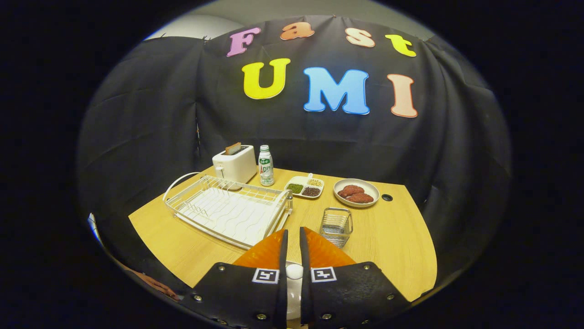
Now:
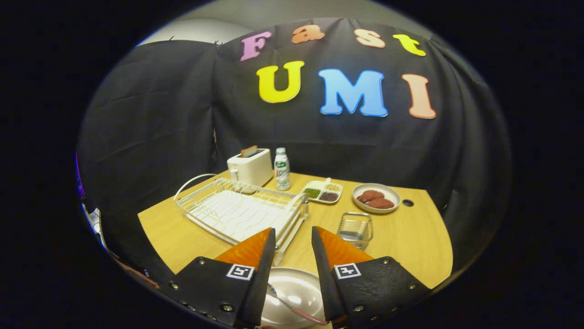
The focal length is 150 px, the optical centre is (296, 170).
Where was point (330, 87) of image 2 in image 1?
[314, 84]
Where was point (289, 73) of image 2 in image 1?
[274, 70]
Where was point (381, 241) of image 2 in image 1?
[361, 234]
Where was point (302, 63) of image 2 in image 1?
[288, 60]
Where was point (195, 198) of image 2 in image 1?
[183, 197]
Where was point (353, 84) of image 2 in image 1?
[337, 82]
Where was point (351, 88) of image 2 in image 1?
[335, 87]
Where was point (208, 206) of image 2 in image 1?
[196, 205]
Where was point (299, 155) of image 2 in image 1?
[282, 151]
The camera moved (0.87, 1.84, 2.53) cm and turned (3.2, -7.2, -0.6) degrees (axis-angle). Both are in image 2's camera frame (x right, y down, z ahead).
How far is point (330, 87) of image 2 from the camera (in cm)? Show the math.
Match in image 1: (314, 84)
Lens distortion: too large to triangulate
Depth by eye ~ 63.8 cm
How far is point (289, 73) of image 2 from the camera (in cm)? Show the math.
Match in image 1: (274, 70)
Lens distortion: too large to triangulate
Depth by eye ~ 67.2 cm
